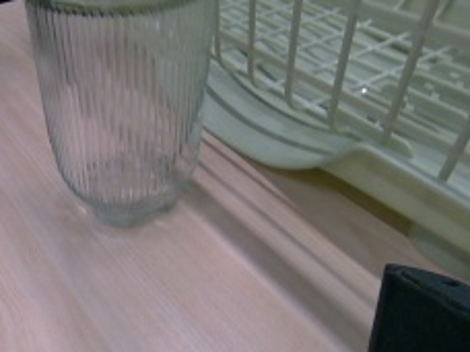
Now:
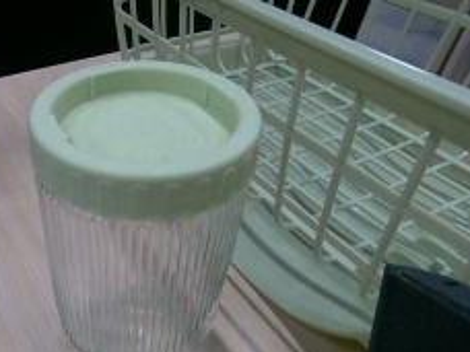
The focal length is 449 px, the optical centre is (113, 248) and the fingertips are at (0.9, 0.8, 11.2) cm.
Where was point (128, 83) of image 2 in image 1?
out of view
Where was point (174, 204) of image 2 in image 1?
out of view
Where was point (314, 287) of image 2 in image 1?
[289, 142]
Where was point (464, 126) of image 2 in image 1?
out of view
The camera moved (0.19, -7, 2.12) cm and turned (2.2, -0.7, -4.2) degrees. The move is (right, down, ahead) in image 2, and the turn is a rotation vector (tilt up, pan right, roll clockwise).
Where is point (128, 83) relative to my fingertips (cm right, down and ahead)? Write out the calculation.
Match in image 1: out of view, so can't triangulate
Depth ≈ 17.8 cm
Right of the camera = (x - centre x) · depth / focal length = (128 - 113) · 17.8 / 449 = 0.6 cm
Down from the camera = (y - centre y) · depth / focal length = (83 - 248) · 17.8 / 449 = -6.5 cm
Offset = (right, down, depth) - fingertips = (0.6, -6.5, 17.8) - (0.9, 0.8, 11.2) = (-0.3, -7.3, 6.6) cm
Between the fingers? no
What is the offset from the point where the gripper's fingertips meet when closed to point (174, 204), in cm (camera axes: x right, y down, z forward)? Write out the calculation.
Match in image 1: out of view, so can't triangulate
Depth ≈ 13.4 cm
Right of the camera = (x - centre x) · depth / focal length = (174 - 113) · 13.4 / 449 = 1.8 cm
Down from the camera = (y - centre y) · depth / focal length = (204 - 248) · 13.4 / 449 = -1.3 cm
Offset = (right, down, depth) - fingertips = (1.8, -1.3, 13.4) - (0.9, 0.8, 11.2) = (0.9, -2.1, 2.2) cm
Between the fingers? no
